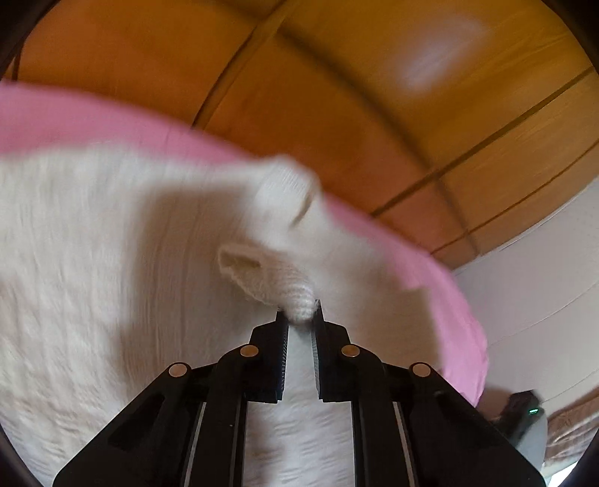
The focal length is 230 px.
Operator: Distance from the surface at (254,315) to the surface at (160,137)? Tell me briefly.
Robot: Around 21.4cm, point to point.
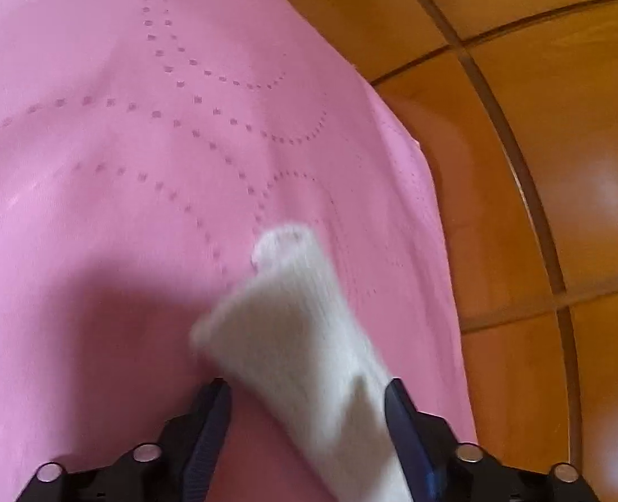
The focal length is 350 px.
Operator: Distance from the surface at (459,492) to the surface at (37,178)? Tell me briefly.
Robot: Around 14.4cm, point to point.
